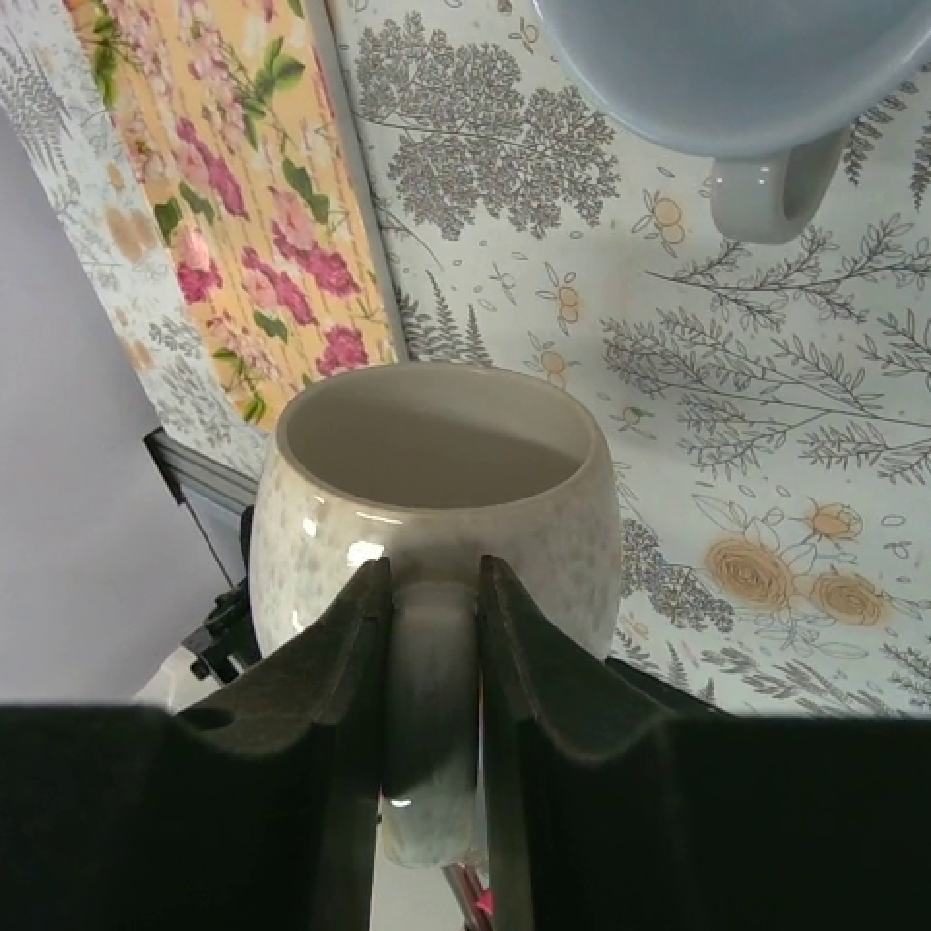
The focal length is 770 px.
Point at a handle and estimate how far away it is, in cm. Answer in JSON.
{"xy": [431, 654], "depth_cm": 11.4}
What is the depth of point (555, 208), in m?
0.296
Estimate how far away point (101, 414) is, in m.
0.779
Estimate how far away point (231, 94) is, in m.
0.384
